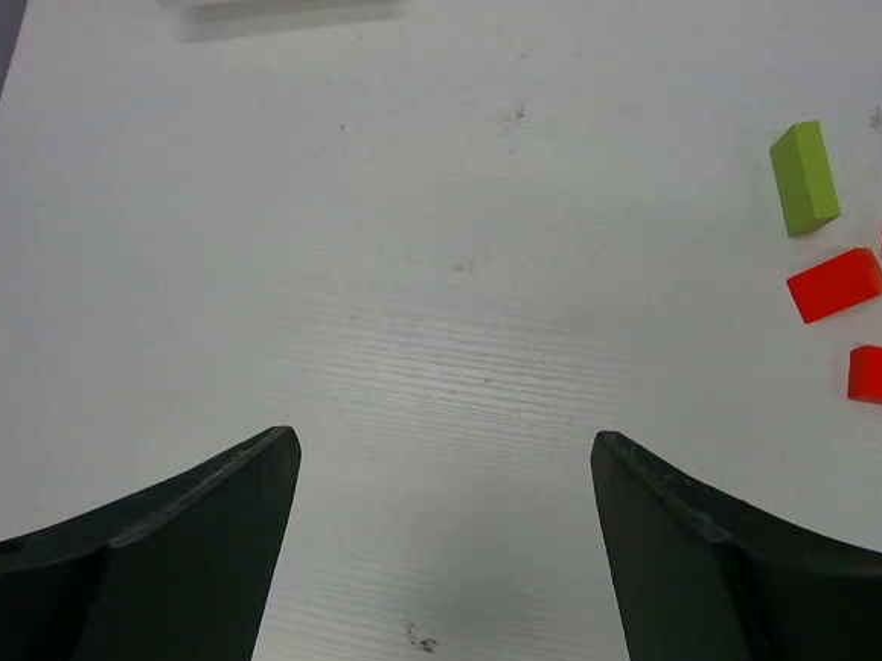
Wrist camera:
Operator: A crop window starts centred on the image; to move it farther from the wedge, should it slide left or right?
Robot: Left
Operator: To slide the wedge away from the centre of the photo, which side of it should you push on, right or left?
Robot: Left
